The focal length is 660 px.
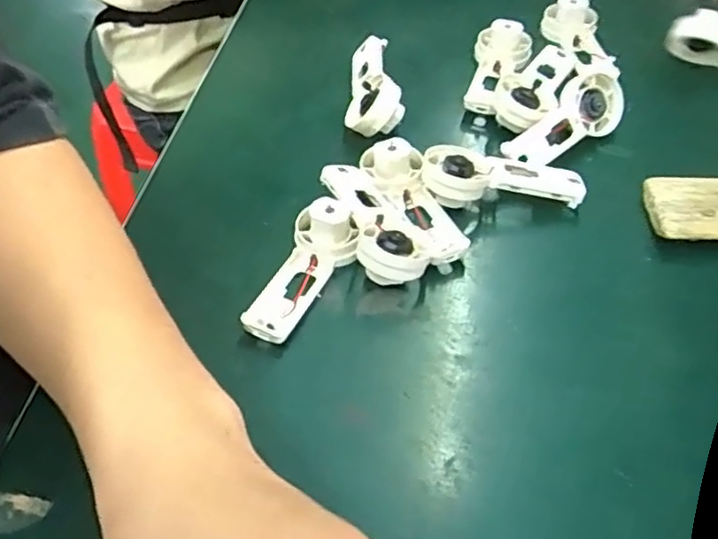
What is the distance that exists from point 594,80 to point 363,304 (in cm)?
21.0

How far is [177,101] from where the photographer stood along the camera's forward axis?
0.742 metres

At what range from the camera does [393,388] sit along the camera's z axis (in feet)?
1.046

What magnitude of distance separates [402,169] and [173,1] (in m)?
0.420

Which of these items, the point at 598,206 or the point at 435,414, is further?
the point at 598,206

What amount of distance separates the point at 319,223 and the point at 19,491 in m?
0.186

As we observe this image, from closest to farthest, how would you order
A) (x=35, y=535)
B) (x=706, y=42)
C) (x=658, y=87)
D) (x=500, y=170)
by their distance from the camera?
(x=35, y=535), (x=500, y=170), (x=706, y=42), (x=658, y=87)

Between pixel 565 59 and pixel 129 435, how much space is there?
0.371m

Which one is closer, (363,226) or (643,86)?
(363,226)

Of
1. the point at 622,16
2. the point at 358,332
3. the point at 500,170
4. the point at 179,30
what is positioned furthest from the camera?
the point at 179,30

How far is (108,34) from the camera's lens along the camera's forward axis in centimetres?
74.8

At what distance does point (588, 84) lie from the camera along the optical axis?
41.3cm

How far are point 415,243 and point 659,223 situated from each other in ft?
0.456

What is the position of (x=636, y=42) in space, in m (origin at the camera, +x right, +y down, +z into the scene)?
(0.228, -0.186, 0.537)

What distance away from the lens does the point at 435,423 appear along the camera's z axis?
306 millimetres

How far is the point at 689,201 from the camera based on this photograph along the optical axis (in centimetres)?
37.0

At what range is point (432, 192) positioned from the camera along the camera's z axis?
1.232 ft

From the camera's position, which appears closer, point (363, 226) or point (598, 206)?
point (363, 226)

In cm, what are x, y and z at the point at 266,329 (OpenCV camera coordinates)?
(-4.5, 2.9, 32.6)

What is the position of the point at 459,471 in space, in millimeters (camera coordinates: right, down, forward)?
(44, 88, 294)

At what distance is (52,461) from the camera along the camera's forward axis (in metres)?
0.298

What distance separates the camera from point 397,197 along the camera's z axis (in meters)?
0.388

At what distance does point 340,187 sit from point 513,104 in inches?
4.75
